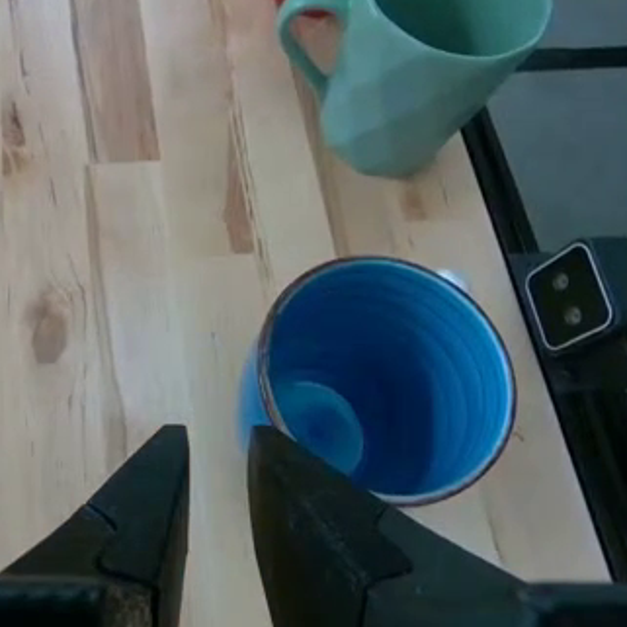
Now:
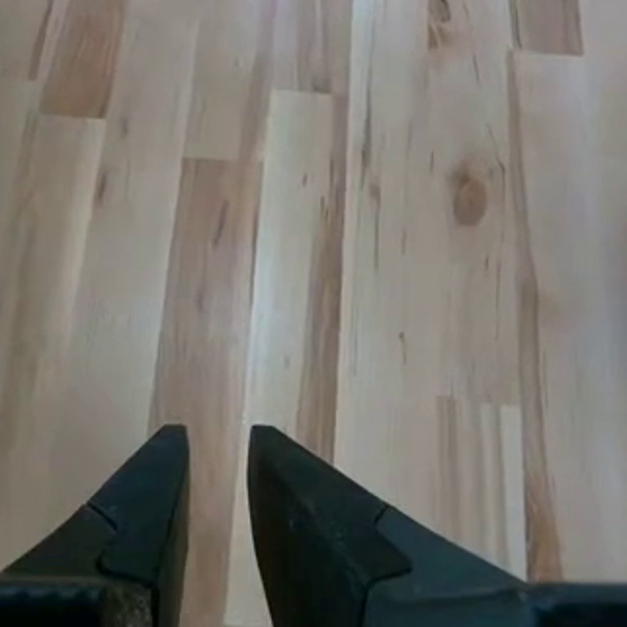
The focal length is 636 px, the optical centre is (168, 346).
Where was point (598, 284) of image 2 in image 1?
[187, 399]
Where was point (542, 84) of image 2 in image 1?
[120, 196]
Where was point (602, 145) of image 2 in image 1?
[183, 249]
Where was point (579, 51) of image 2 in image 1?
[156, 156]
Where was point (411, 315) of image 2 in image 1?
out of view
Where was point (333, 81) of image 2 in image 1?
out of view
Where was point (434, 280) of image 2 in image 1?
[15, 431]
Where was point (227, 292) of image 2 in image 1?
out of view
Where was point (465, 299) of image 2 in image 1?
[49, 446]
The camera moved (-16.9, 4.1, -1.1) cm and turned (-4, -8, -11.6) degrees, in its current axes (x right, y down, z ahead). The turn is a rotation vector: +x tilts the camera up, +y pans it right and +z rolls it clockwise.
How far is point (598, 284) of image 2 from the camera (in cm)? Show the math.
In image 1: (187, 399)
Lens distortion: small
Without the rotation = (187, 399) rotated by (4, 8, 11.6) degrees = (269, 367)
Parallax in x = 269 - 598 = -329 px
Pixels from centre = 269 - 168 = 101 px
Depth = (focal length × move right - pixels from centre × move ahead) / parallax = (636 × (-16.9) - 101 × (-1.1)) / (-329) = (-10748.4 - (-111.1)) / (-329) = -10637.3 / (-329) = 32.3 cm
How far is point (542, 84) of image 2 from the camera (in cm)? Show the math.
In image 1: (120, 196)
Lens distortion: small
Without the rotation = (120, 196) rotated by (4, 8, 11.6) degrees = (245, 150)
Parallax in x = 245 - 542 = -297 px
Pixels from centre = 245 - 168 = 77 px
Depth = (focal length × move right - pixels from centre × move ahead) / parallax = (636 × (-16.9) - 77 × (-1.1)) / (-297) = (-10748.4 - (-84.7)) / (-297) = -10663.7 / (-297) = 35.9 cm
